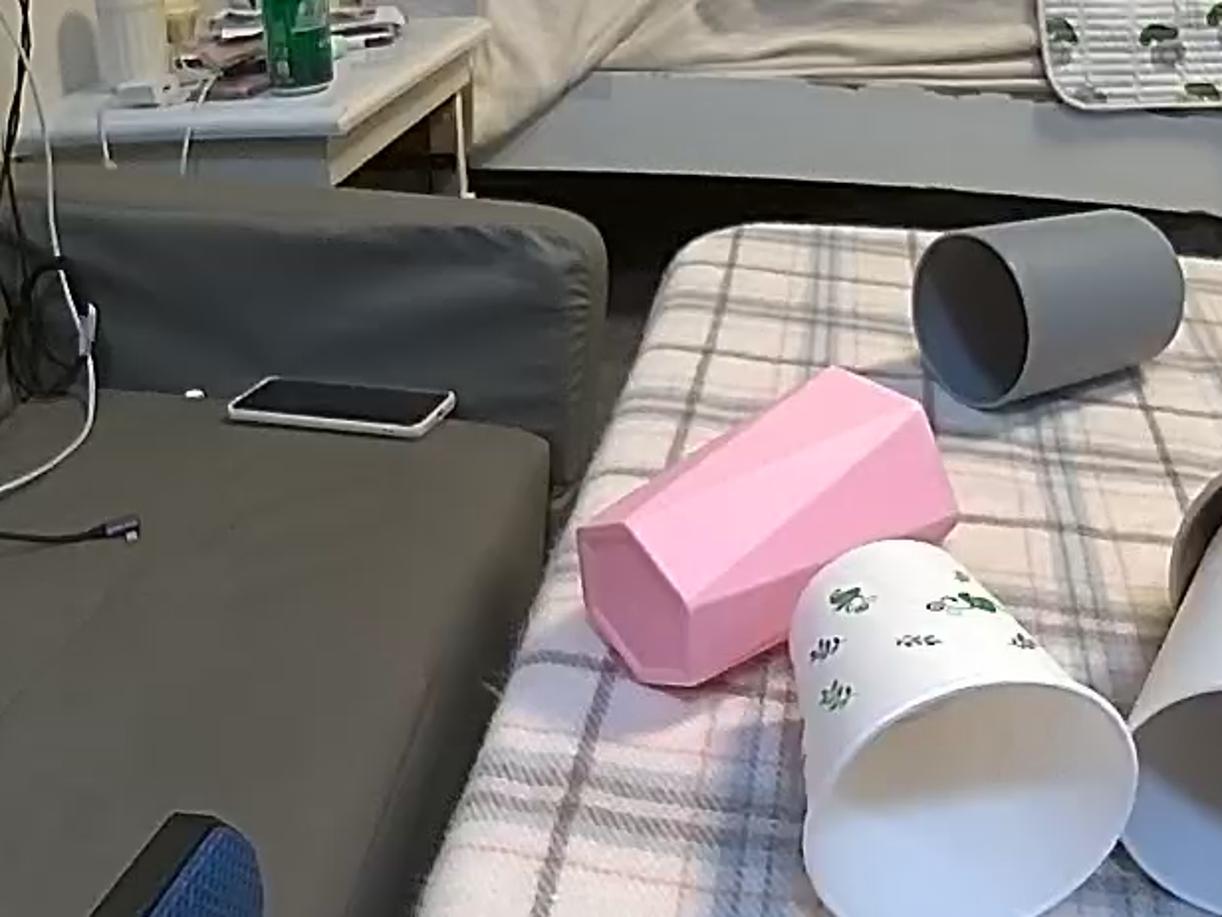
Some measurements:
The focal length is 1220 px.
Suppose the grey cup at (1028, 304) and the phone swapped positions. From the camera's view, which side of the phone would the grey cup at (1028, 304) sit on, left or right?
left
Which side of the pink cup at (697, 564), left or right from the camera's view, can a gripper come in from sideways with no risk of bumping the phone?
right
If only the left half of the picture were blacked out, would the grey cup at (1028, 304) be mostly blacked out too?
no
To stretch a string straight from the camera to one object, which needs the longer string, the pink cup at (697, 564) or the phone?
the phone
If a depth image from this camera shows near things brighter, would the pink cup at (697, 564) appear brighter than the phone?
yes
